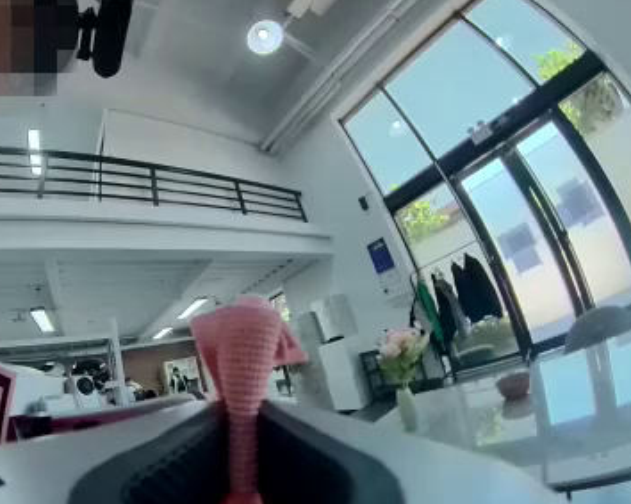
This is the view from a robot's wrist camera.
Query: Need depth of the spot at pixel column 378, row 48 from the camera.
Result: about 3.79 m
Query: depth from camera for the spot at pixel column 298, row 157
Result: about 4.91 m
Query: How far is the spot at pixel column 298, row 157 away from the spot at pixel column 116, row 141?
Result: about 3.11 m
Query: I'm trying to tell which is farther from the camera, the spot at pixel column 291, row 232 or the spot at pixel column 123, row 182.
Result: the spot at pixel column 291, row 232
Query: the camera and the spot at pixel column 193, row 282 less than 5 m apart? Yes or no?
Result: yes
